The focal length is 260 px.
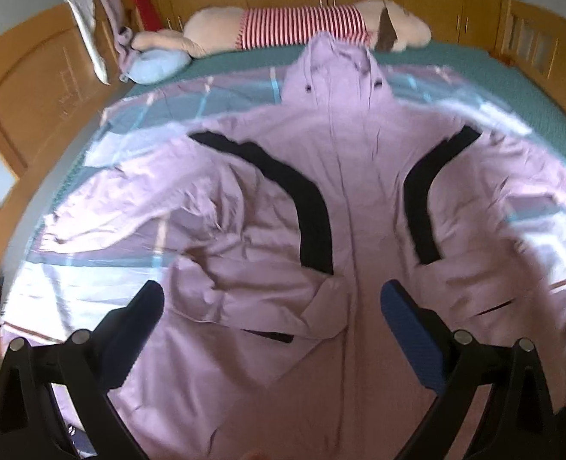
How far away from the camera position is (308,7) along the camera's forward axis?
0.862 m

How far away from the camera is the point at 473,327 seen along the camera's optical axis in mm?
254

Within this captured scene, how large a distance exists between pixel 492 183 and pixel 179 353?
520mm

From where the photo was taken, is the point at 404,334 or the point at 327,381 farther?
the point at 327,381

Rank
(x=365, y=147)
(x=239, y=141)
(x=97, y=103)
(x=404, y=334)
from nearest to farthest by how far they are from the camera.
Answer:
1. (x=404, y=334)
2. (x=365, y=147)
3. (x=239, y=141)
4. (x=97, y=103)

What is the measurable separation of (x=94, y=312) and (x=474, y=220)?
618mm

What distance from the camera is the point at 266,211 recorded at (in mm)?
381

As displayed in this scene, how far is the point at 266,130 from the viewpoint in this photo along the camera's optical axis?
52.1cm

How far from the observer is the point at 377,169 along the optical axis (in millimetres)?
409

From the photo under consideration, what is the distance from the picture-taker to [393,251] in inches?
12.52

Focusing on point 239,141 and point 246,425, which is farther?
point 239,141

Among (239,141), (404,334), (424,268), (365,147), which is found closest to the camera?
(404,334)

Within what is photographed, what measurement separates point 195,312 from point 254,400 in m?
0.123

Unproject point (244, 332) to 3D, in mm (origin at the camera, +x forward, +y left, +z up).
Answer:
(271, 41, -112)

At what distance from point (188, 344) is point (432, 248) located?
325 mm

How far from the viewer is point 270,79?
0.742 metres

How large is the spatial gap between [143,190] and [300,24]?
91.5 centimetres

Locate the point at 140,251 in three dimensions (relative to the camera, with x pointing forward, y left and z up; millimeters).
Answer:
(397, 239, -41)

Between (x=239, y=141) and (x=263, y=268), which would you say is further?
(x=239, y=141)

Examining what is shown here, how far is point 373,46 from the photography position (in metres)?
0.821

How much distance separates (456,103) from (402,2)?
860mm

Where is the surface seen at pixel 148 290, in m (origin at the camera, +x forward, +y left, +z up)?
(0.094, 0.054, -0.025)

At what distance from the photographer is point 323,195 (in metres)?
0.393
